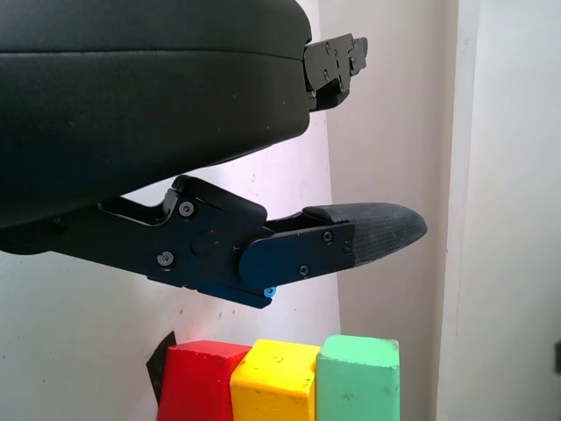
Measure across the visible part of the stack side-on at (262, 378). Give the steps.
Physical size ≈ 13.4 cm
Edge pixels: (163, 378), (399, 378)
Apparent size = 399 - 163 = 236 px
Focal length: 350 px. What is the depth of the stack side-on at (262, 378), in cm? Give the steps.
Depth = focal length * physical size / apparent size = 350 * 13.4 / 236 = 19.9 cm
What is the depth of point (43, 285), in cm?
13.9
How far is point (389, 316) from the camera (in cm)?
63.1
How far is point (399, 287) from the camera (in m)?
0.61
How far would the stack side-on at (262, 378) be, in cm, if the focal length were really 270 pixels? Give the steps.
Depth = focal length * physical size / apparent size = 270 * 13.4 / 236 = 15.3 cm
